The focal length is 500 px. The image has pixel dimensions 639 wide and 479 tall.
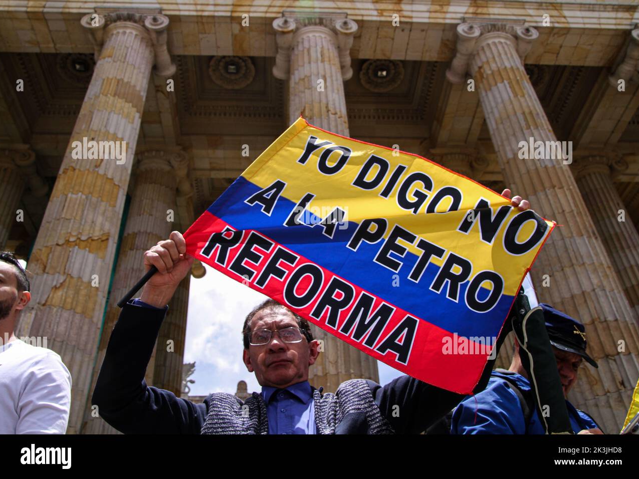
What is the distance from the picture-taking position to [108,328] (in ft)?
47.2

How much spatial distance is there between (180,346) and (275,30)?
11582 millimetres

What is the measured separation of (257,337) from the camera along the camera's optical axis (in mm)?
3244

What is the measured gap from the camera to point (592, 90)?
1769cm

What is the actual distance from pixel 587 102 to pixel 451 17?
6.73 m

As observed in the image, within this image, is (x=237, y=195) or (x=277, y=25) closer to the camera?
(x=237, y=195)

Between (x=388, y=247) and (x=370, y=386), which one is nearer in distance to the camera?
(x=370, y=386)

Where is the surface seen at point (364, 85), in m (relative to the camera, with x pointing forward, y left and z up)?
(19.31, -1.73, 5.91)

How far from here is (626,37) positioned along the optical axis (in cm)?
1496

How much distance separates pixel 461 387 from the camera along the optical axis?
117 inches

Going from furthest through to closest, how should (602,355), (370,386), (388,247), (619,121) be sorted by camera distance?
1. (619,121)
2. (602,355)
3. (388,247)
4. (370,386)

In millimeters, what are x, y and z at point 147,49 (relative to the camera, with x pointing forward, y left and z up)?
(13790, 4718, 5192)

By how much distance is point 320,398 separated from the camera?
3.06m

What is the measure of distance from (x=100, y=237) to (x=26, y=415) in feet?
26.1

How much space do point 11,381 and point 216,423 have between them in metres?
1.10

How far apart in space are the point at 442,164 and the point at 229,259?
15.8 meters

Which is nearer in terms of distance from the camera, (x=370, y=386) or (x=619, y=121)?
(x=370, y=386)

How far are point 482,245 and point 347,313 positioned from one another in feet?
3.86

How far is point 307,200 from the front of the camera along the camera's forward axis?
13.8ft

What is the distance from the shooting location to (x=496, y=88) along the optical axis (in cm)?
1327

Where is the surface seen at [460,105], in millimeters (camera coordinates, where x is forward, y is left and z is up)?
(17670, -4968, 4694)

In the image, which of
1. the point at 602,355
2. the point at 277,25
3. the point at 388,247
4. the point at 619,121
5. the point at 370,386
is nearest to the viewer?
the point at 370,386

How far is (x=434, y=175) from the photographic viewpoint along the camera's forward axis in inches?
169
